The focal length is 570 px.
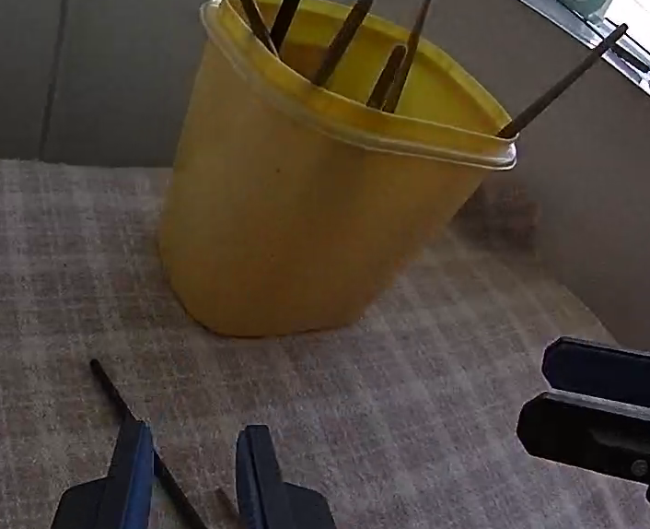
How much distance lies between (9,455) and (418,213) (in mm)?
194

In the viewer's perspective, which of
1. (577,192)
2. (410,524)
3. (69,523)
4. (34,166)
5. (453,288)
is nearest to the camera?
(69,523)

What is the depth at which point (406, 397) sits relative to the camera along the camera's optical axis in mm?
301

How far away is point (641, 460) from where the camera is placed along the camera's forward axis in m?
0.127

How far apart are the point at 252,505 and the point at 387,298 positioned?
273 millimetres

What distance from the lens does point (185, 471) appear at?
0.702 ft

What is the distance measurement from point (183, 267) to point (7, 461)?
0.122 meters

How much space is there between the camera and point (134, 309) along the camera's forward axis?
257mm

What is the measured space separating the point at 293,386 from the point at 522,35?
31.0cm

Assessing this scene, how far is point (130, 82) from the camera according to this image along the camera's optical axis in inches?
16.65

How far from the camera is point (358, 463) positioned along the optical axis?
0.256 metres

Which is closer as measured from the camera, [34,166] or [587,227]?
[34,166]

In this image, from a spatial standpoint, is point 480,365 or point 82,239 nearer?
point 82,239

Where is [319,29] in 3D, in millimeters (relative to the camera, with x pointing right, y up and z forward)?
(2, 121, 277)

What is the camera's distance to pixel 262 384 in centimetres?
26.2

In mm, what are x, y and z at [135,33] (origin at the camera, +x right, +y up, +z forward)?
(-138, 181, 397)

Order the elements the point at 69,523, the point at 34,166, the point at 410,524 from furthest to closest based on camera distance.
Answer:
the point at 34,166
the point at 410,524
the point at 69,523

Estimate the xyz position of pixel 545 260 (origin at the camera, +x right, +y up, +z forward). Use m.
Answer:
(0.212, 0.006, 0.513)

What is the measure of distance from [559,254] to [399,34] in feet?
0.984

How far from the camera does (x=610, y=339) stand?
1.519 feet

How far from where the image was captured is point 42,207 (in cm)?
27.5

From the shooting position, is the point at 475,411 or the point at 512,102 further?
the point at 512,102

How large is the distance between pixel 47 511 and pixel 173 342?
0.102m
